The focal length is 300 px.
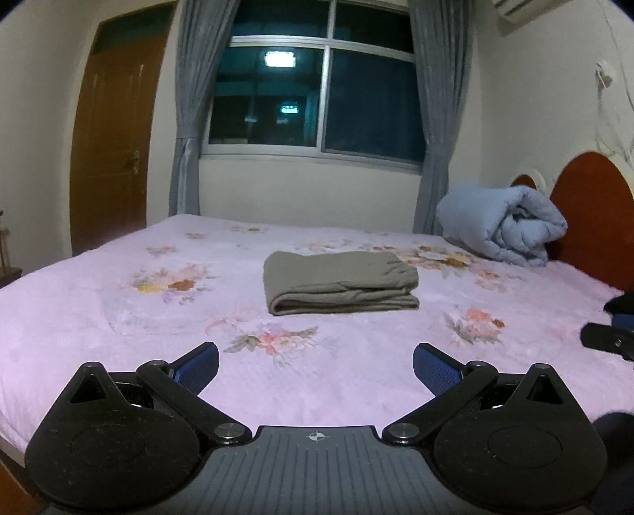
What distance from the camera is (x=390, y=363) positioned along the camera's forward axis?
1.172 ft

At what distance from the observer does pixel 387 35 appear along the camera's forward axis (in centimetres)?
169.1

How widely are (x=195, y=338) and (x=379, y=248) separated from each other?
82.5 cm

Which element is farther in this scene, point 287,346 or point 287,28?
point 287,28

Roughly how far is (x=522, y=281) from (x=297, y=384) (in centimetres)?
85.4

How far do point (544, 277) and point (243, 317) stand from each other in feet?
3.517

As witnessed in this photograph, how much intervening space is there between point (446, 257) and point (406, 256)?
0.175m

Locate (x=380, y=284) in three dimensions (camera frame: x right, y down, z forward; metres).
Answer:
(0.114, 0.019, 0.529)

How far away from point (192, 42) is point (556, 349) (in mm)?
2368

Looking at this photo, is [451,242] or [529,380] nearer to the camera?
[529,380]

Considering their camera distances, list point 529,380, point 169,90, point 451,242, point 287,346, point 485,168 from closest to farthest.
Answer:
point 529,380
point 287,346
point 451,242
point 169,90
point 485,168

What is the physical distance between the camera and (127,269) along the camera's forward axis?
63.6 cm

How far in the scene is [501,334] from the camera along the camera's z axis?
1.459 ft

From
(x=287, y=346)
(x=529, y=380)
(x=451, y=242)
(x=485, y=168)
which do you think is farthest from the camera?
(x=485, y=168)

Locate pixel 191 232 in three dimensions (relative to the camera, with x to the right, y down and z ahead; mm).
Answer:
(-515, -170, 1138)

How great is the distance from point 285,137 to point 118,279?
5.439 ft

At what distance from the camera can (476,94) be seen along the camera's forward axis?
1.760 metres

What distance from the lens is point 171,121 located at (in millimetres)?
1699

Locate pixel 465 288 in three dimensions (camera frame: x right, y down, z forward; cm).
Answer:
(37.6, 3.8, 68.9)

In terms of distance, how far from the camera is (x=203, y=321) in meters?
0.430

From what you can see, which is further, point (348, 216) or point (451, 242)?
point (348, 216)

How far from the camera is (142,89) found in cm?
159.9

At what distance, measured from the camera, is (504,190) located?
3.273 feet
